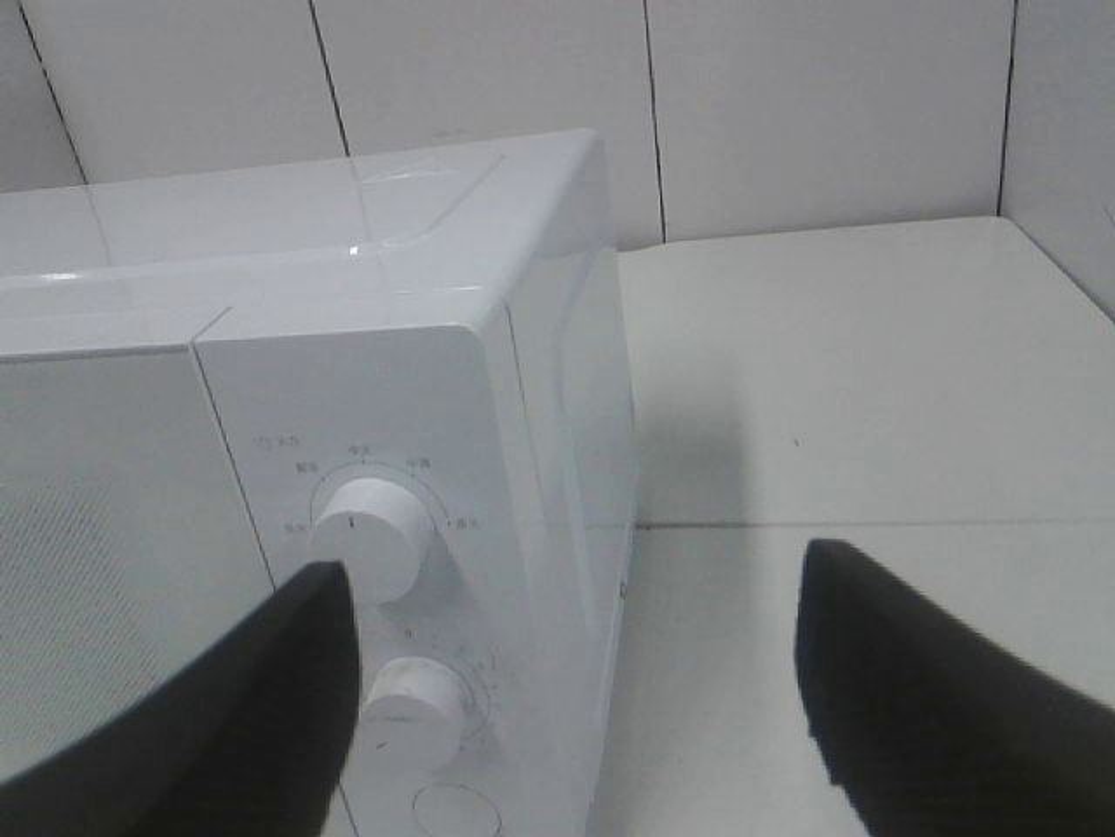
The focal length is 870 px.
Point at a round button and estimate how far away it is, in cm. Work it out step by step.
Location: (373, 527)
Edges: (332, 495), (415, 577)
Apparent size = √((415 − 332)² + (577 − 495)²) = 117 px
Actual size ≈ 3.6 cm
Distance = focal length × actual size / apparent size = 870 × 3.6 / 117 = 26.8 cm
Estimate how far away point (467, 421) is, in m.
0.26
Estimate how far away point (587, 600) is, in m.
0.40
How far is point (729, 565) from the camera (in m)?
0.52
